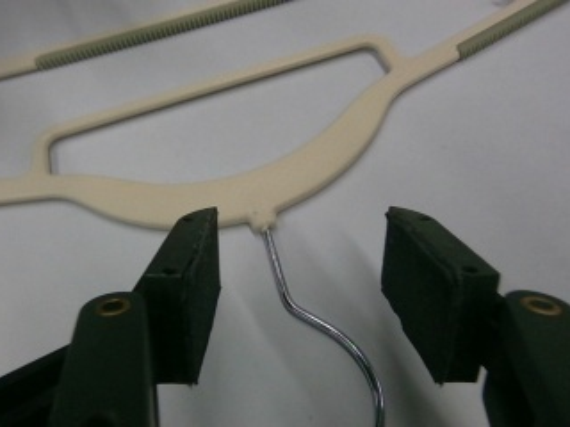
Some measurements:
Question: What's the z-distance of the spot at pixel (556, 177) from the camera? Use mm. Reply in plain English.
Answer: The depth of the spot at pixel (556, 177) is 134 mm.

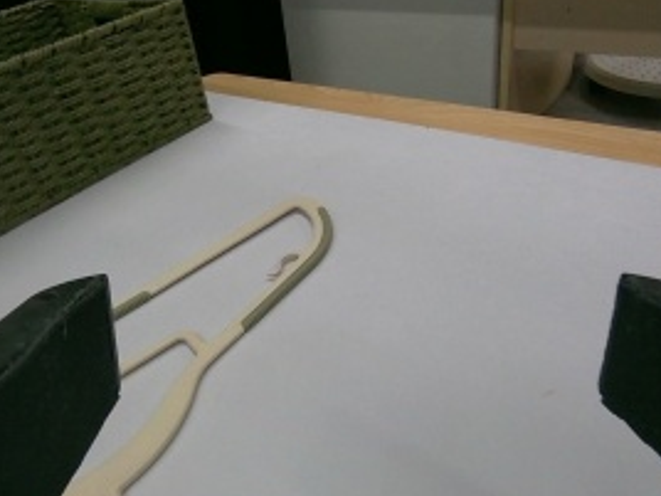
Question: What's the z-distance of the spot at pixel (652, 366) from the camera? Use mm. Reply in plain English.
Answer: The depth of the spot at pixel (652, 366) is 82 mm.

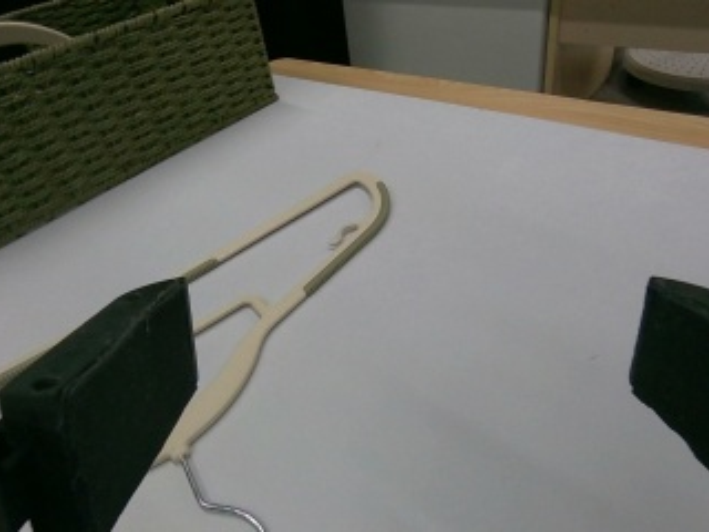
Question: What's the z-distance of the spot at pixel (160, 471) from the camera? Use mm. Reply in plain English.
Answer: The depth of the spot at pixel (160, 471) is 219 mm.

